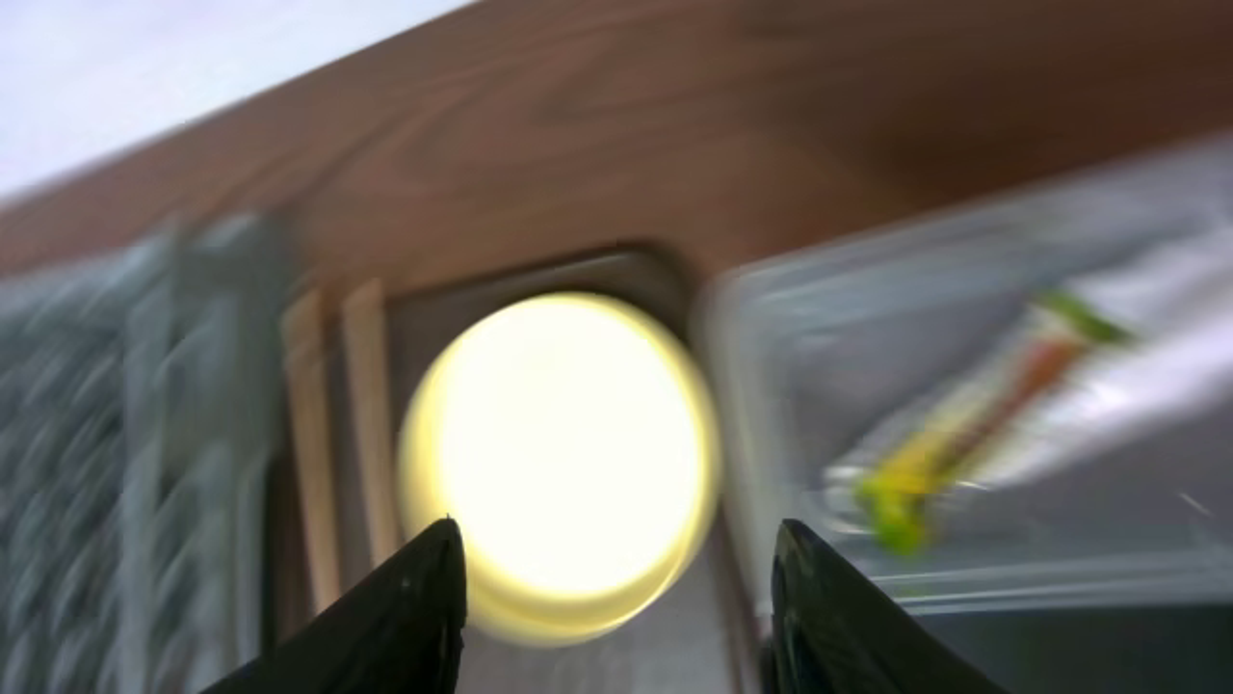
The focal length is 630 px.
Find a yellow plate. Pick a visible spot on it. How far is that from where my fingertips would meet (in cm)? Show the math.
Where the fingertips would meet: pixel (609, 574), depth ≈ 9.5 cm
Yellow plate: pixel (559, 450), depth ≈ 36.3 cm
Forward = object depth - fingertip depth = 36.3 - 9.5 = 26.8 cm
Right of the fingertips ≈ -2.9 cm
Down from the fingertips ≈ 2.6 cm
Distance = √(forward² + right² + down²) = √(26.8² + (-2.9)² + 2.6²) = 27.1 cm
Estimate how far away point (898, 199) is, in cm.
32.1
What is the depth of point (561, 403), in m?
0.366
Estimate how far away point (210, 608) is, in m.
0.373
